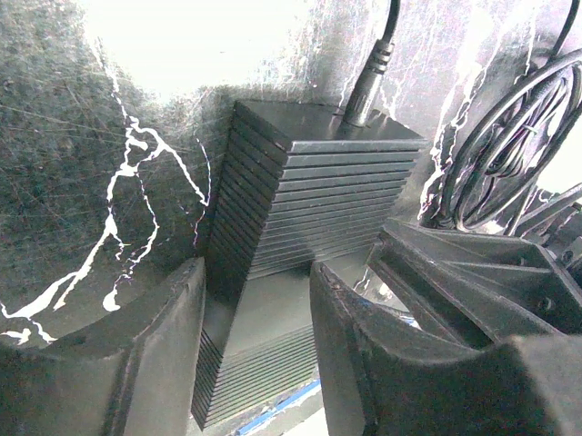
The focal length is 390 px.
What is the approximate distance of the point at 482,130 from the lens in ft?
0.73

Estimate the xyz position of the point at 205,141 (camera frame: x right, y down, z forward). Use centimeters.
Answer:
(-2.6, -2.3, 11.9)

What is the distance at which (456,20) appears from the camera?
6.30 inches

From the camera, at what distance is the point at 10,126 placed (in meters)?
0.08

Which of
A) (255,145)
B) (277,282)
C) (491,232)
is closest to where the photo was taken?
(255,145)

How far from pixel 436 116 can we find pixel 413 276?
77 millimetres

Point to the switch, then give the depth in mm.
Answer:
(303, 200), 122 mm

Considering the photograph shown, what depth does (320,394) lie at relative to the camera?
1.065ft

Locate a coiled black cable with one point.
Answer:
[512, 136]

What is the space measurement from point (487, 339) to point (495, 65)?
0.425 ft

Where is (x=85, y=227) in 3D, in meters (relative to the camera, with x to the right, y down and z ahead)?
(-0.060, 0.003, 0.110)

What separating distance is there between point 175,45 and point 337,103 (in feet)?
0.22

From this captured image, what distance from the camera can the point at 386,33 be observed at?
0.426 ft

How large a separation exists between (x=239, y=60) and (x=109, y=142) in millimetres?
43

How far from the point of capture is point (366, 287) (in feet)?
0.84

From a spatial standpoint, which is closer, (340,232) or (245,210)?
(245,210)

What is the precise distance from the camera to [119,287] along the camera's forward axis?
0.13m

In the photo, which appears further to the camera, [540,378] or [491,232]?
[491,232]

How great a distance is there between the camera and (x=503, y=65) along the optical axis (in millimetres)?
203
